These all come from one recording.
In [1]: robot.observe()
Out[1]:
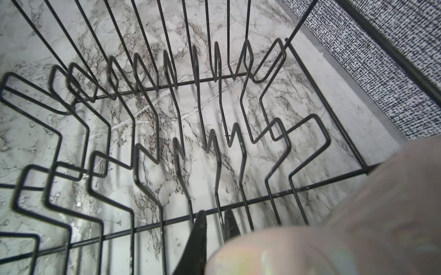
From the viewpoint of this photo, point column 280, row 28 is 300 mm away.
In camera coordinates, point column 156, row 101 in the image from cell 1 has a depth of 218 mm.
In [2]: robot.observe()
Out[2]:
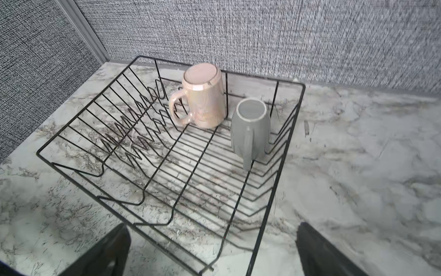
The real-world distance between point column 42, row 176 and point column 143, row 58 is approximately 508 mm.
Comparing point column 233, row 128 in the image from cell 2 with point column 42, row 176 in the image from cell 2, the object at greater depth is point column 42, row 176 in the image from cell 2.
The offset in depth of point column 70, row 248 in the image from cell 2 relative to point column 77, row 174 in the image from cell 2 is -95 mm.
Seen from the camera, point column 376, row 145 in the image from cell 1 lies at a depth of 200 mm.
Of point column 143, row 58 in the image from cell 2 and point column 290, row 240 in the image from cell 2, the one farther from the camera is point column 143, row 58 in the image from cell 2.
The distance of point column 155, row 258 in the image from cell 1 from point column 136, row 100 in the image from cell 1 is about 178 mm.
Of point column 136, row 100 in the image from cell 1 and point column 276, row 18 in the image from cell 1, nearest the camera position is point column 136, row 100 in the image from cell 1.
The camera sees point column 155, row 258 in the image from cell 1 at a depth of 144 mm.
